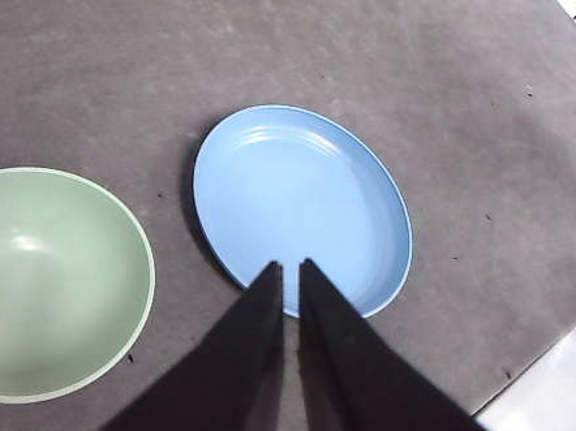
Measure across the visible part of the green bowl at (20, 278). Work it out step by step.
True size ≈ 13.7 cm
Opposite edges: (20, 168), (20, 403)
Size in pixels = 403 − 168 = 235 px
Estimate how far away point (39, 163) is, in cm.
43.3
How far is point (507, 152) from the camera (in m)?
0.708
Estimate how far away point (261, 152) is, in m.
0.524
